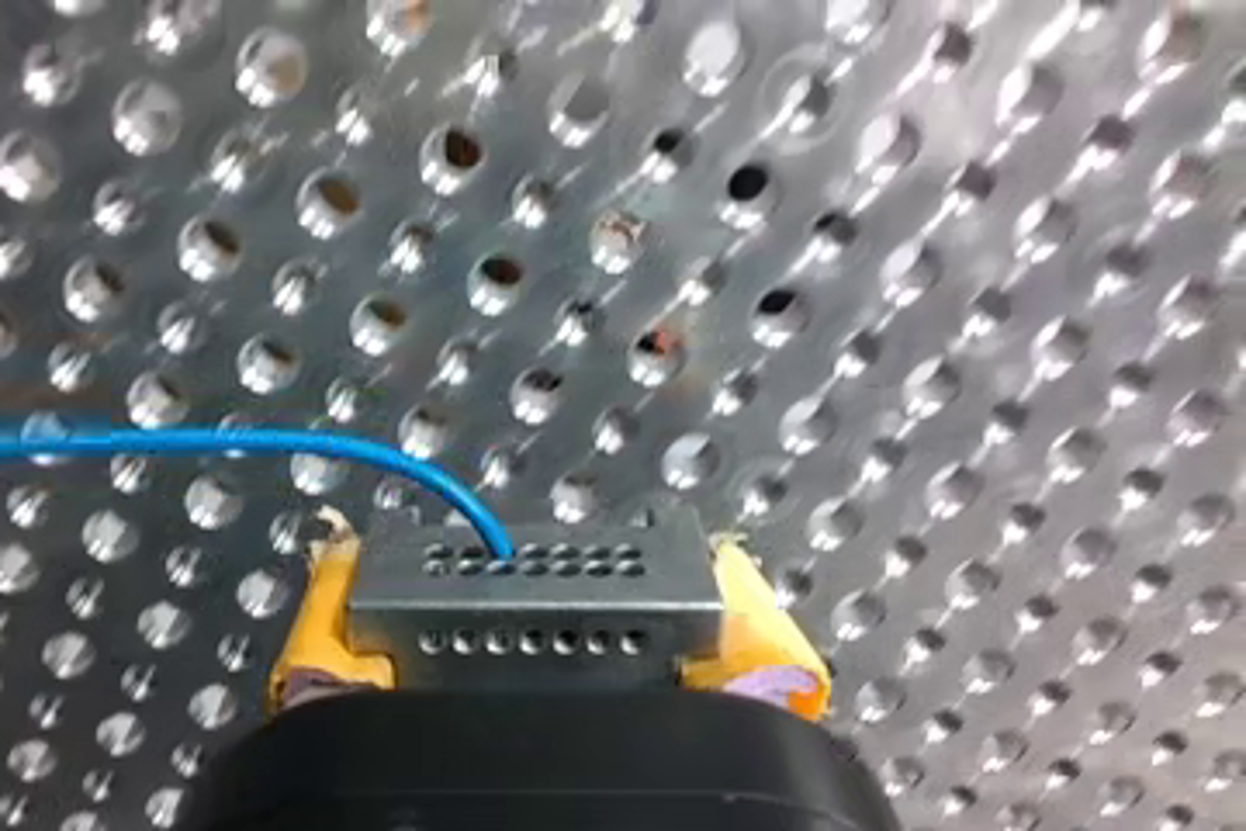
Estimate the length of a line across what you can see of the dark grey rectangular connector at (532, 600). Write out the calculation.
Real size ≈ 3.9 cm
Opposite edges: (350, 602), (717, 598)
Size in the image = √((717 - 350)² + (602 - 598)²) = 367 px
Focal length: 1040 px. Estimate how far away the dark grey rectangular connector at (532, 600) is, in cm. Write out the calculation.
Distance from the camera = focal length · real size / size in the image = 1040 · 3.9 / 367 = 11.1 cm
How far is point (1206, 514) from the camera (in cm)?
17.9
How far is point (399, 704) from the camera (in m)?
0.09
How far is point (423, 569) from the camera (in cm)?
11.8
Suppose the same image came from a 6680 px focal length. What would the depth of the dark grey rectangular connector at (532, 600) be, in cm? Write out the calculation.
Distance from the camera = focal length · real size / size in the image = 6680 · 3.9 / 367 = 71.0 cm
